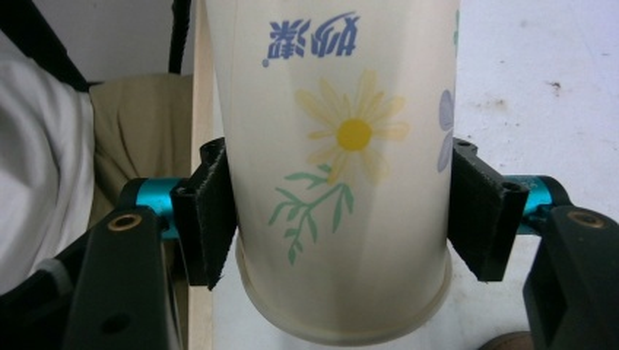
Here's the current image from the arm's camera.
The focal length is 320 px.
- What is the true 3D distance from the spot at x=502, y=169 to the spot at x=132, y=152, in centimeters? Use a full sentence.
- The direct distance between the spot at x=502, y=169 and the spot at x=132, y=152 works out to 31.9 cm.
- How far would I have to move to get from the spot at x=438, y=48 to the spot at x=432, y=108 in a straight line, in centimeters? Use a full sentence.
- The distance separating the spot at x=438, y=48 and the spot at x=432, y=108 is roughly 1.3 cm.
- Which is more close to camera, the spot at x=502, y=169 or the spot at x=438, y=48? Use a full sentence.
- Between the spot at x=502, y=169 and the spot at x=438, y=48, the one more in the foreground is the spot at x=438, y=48.
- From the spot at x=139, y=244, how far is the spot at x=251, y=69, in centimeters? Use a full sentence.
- The real-world distance between the spot at x=139, y=244 and the spot at x=251, y=69 is approximately 4.4 cm.
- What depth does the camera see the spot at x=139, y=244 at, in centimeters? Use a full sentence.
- The spot at x=139, y=244 has a depth from the camera of 6.4 cm.
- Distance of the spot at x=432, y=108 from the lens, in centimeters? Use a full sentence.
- From the viewpoint of this photo, the spot at x=432, y=108 is 7.4 cm away.
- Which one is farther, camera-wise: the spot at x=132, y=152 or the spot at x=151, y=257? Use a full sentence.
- Of the spot at x=132, y=152 and the spot at x=151, y=257, the more remote from the camera is the spot at x=132, y=152.
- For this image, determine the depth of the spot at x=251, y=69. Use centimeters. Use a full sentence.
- The estimated depth of the spot at x=251, y=69 from the camera is 7.0 cm.
